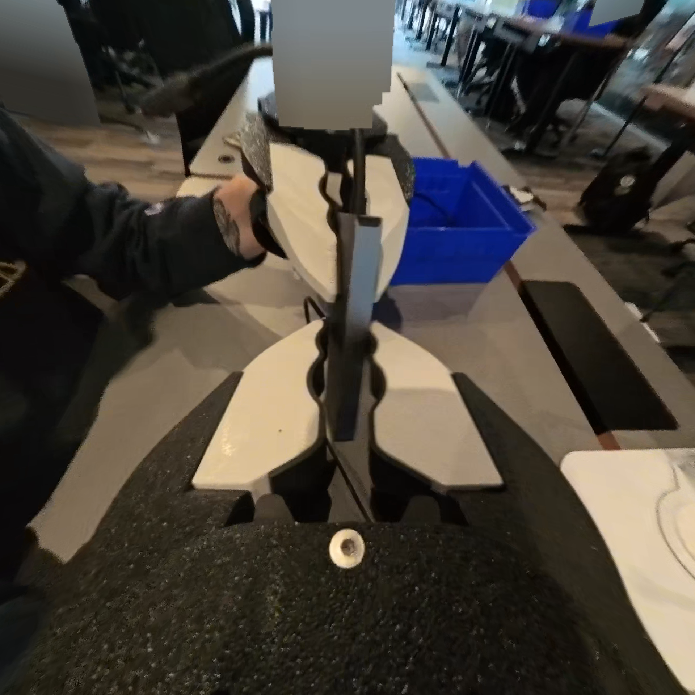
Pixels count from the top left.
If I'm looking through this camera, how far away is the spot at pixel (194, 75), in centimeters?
Estimated at 13 cm.

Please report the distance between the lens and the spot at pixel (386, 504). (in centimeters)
About 27 cm.

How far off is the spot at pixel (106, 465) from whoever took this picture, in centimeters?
Depth: 26 cm.

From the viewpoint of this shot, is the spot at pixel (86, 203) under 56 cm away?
yes

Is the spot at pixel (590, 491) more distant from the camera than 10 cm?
yes

